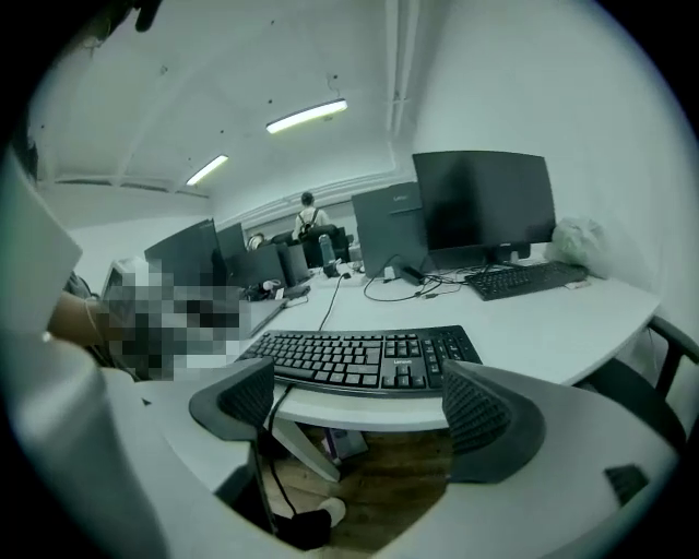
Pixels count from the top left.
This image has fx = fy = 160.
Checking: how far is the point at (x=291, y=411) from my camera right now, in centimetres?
About 19.1 cm
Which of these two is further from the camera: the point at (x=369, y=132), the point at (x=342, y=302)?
The point at (x=369, y=132)
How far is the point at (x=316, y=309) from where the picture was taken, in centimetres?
About 54.3 cm
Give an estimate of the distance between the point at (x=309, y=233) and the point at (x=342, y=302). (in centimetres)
About 128.5 cm
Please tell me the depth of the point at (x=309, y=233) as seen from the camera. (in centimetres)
About 164.3 cm
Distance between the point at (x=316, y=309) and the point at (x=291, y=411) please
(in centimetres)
About 36.3 cm
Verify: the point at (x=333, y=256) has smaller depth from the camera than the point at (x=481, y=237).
No
